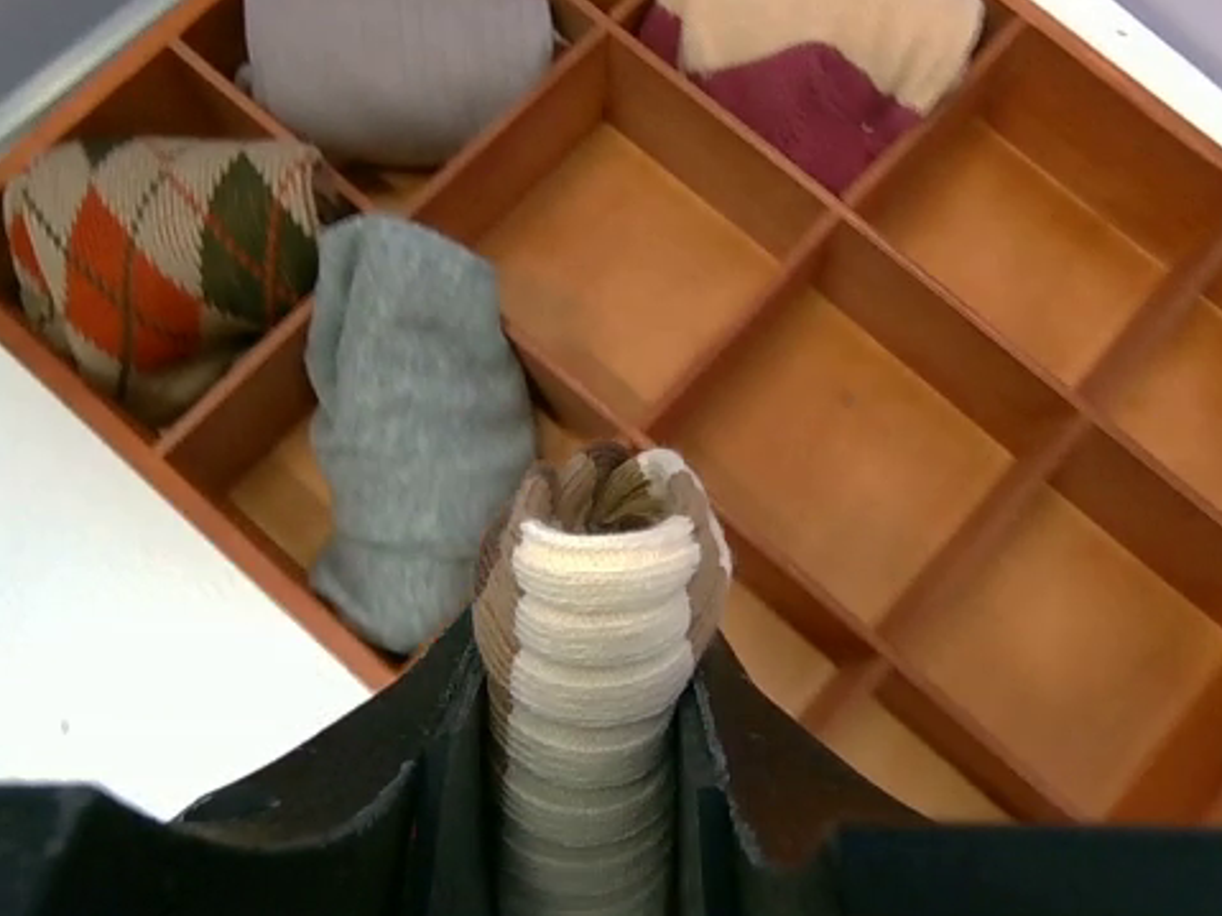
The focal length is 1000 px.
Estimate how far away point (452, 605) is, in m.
0.249
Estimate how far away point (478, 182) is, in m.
0.278
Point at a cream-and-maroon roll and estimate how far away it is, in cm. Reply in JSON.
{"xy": [809, 29], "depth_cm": 26.7}
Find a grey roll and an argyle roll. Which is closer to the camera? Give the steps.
Grey roll: at (394, 47), depth ≈ 26.7 cm
Argyle roll: at (159, 246), depth ≈ 23.8 cm
Depths: 23.8 < 26.7
Closer: argyle roll
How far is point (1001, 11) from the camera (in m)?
0.281
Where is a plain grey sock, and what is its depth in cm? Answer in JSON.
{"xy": [419, 412], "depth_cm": 24.3}
